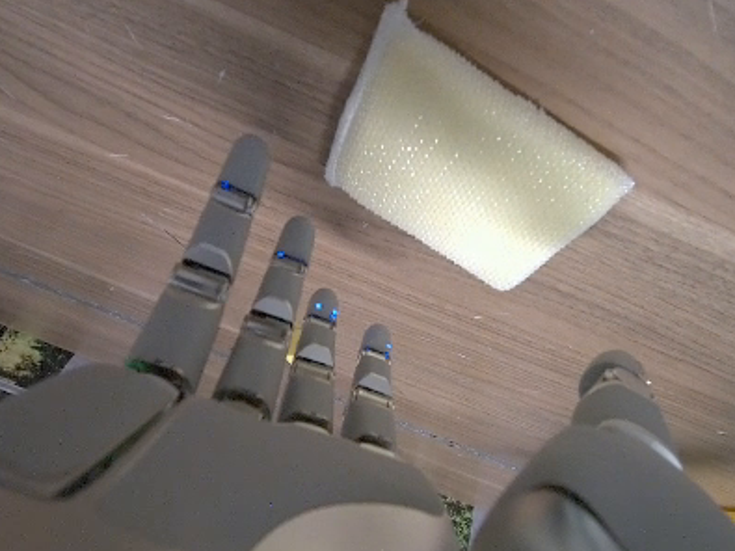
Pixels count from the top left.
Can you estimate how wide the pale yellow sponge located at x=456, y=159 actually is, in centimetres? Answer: Somewhere near 6.7 centimetres.
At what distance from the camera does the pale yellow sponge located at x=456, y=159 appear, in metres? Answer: The camera is 0.153 metres from the pale yellow sponge located at x=456, y=159.
